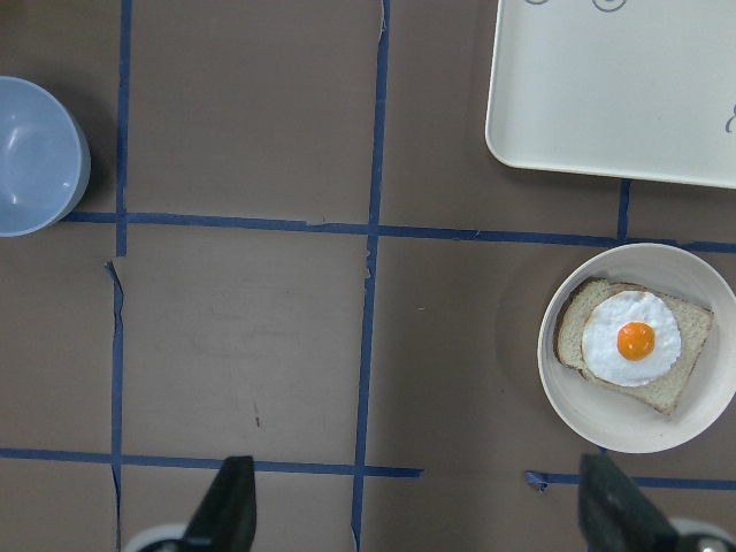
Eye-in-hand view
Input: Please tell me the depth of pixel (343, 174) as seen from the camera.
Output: Approx. 50.9 cm
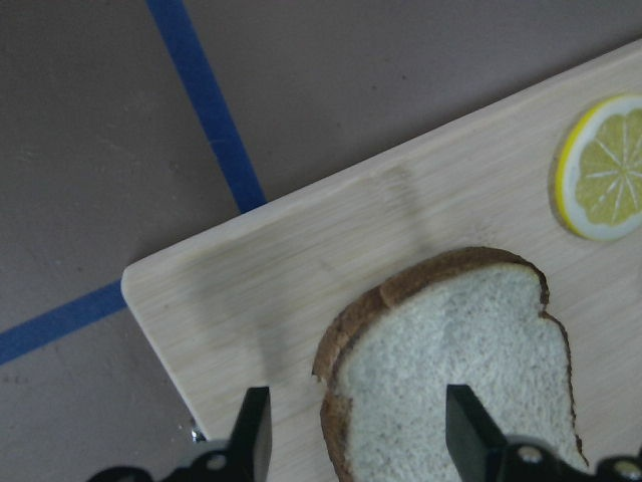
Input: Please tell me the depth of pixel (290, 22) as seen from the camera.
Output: Approx. 14.8 cm
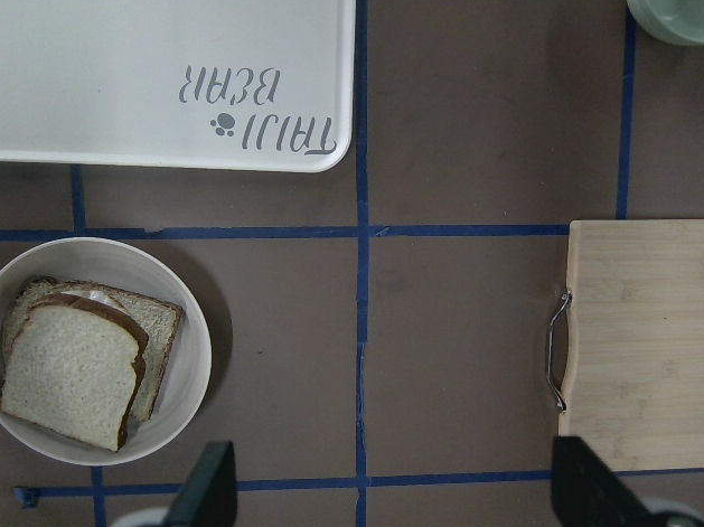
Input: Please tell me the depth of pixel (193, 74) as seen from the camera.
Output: Approx. 43.4 cm
